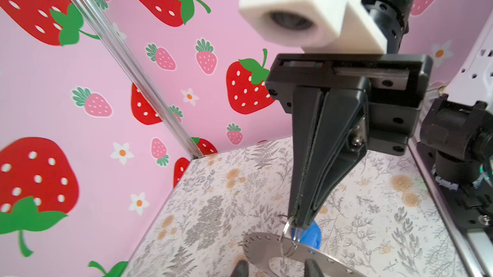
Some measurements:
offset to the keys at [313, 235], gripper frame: 2.6 cm right, then 3.0 cm down, then 4.5 cm forward
